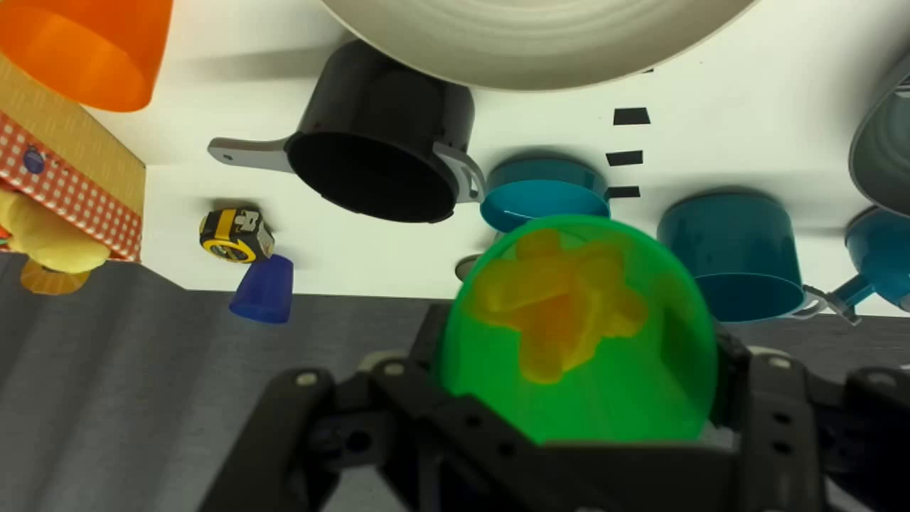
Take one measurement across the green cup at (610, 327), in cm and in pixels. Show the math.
Actual size ≈ 7.1 cm
Edges: (445, 329), (713, 327)
Size in the image = √((713 - 445)² + (329 - 327)²) = 268 px
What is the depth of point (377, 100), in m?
0.30
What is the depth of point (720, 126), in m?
0.37
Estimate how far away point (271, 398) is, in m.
0.11
